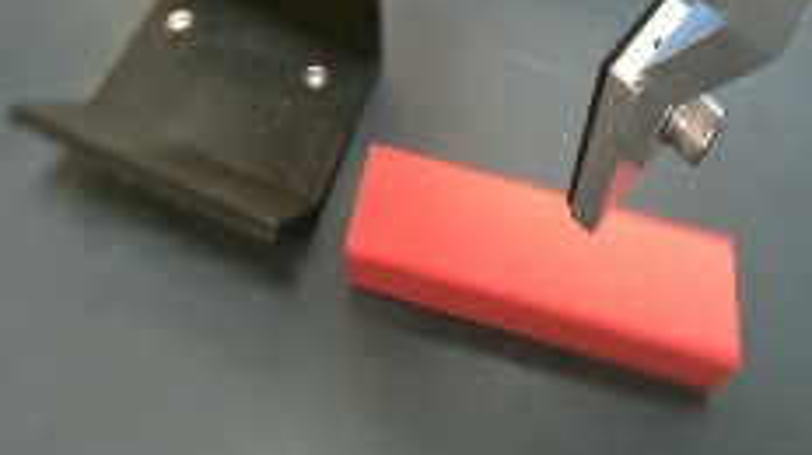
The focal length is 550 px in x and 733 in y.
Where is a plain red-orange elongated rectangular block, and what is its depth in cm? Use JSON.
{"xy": [652, 295], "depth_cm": 20.7}
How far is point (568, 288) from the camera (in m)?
0.207
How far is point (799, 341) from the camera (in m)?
0.229
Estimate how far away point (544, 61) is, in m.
0.288
